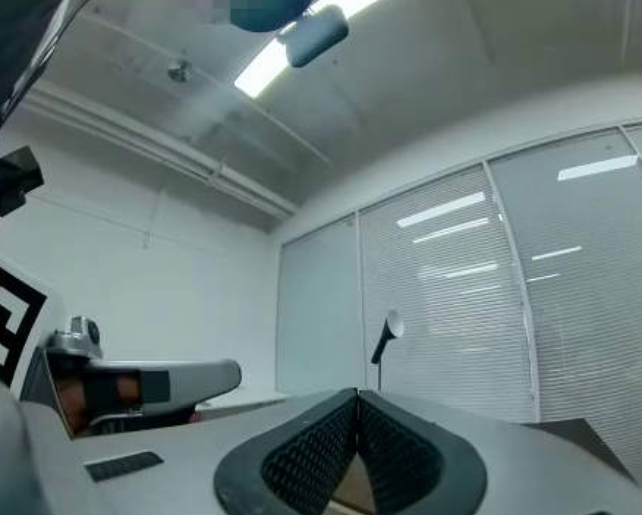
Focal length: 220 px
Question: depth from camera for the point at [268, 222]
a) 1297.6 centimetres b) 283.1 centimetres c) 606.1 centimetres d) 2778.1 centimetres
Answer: b

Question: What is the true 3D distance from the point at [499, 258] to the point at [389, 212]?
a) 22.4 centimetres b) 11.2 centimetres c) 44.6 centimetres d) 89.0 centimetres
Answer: d

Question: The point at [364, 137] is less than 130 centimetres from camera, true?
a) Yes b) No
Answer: b

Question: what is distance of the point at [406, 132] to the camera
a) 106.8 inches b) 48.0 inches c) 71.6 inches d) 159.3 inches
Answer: c

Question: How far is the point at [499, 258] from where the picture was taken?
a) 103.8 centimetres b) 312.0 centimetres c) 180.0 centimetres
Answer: a

